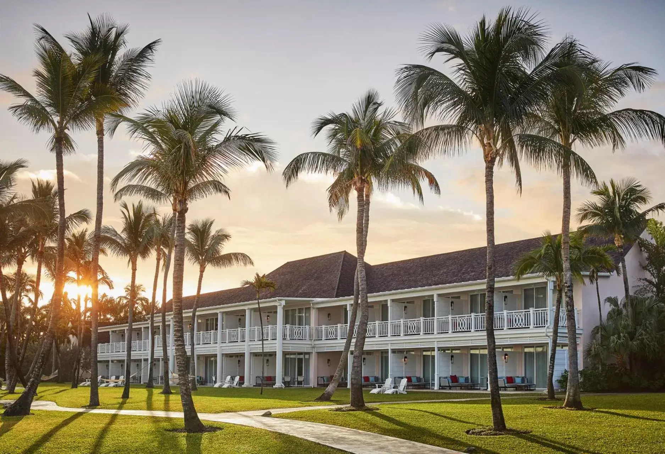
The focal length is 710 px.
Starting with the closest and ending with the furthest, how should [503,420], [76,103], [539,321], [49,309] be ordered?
[503,420], [76,103], [539,321], [49,309]

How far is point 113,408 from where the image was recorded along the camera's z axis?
23.5 meters

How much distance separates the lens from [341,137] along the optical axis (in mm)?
24953

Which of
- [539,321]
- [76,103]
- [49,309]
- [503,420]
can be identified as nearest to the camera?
[503,420]

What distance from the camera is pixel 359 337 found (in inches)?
937

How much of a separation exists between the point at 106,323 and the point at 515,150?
6862 cm

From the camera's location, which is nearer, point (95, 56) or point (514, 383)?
point (95, 56)

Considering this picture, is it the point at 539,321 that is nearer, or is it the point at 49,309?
the point at 539,321

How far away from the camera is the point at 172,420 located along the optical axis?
1861cm

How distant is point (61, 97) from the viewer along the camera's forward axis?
2095cm

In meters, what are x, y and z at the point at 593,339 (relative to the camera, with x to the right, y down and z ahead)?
(11.42, 4.95, 31.30)

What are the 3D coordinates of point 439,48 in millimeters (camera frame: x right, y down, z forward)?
(2522, -4227, 16875)

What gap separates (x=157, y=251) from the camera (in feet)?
119

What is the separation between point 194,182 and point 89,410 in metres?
9.57

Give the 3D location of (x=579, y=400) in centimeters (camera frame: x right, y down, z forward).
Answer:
(680, 479, 1969)

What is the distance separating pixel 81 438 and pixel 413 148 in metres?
10.4

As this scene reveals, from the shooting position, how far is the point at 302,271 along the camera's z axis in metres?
48.3

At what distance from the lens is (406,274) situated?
40344mm

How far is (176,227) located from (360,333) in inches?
343

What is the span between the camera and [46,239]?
33938 millimetres

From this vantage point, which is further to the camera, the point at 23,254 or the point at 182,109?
the point at 23,254

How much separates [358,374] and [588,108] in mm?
10669

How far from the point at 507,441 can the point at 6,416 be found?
1374 cm
